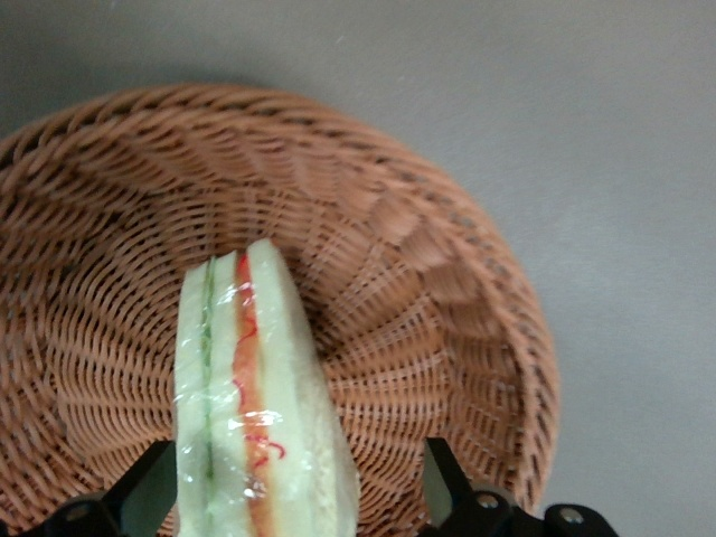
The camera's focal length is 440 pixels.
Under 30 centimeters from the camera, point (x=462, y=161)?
Yep.
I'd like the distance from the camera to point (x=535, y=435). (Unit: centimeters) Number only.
18.9
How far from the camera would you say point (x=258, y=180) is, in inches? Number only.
7.9
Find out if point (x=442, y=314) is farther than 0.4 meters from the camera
Nope.
